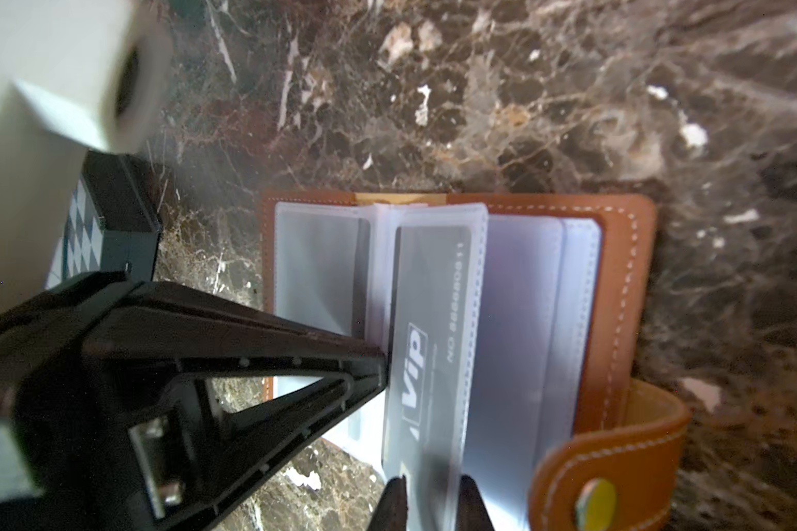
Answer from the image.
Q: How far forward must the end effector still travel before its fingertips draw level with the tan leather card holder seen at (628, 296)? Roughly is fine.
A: Approx. 1 centimeter.
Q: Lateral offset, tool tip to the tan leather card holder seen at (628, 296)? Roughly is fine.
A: 5 centimeters right.
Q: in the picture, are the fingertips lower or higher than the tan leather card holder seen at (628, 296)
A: The fingertips are lower in the picture.
